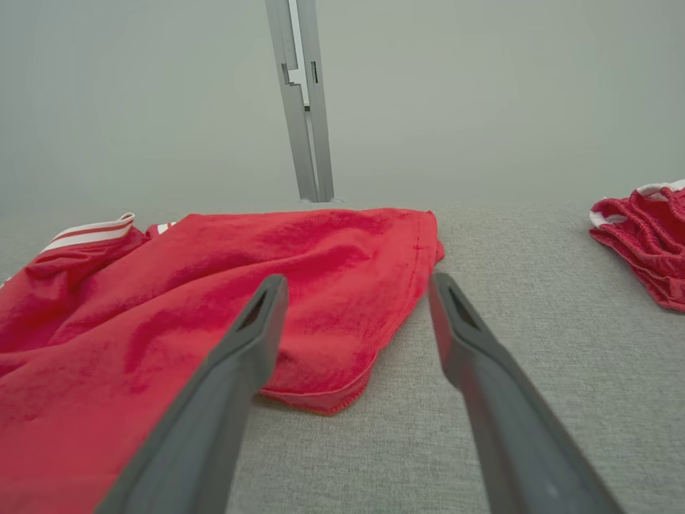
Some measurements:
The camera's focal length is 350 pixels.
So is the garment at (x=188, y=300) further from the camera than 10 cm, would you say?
Yes.

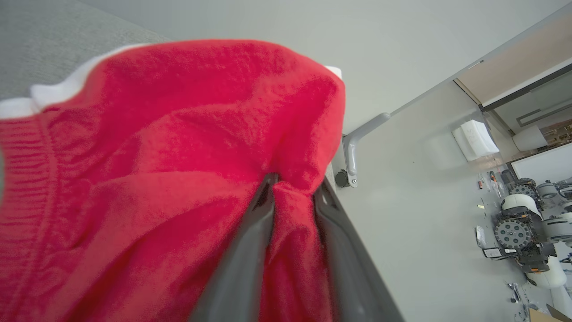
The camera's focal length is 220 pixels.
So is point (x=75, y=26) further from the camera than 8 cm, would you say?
Yes.

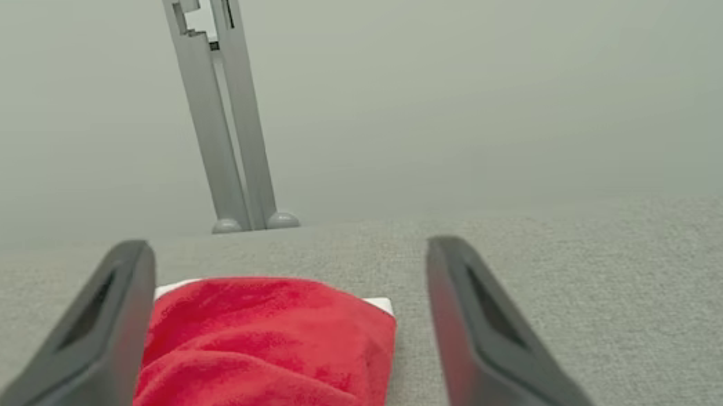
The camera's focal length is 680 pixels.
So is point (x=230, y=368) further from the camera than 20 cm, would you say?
Yes.

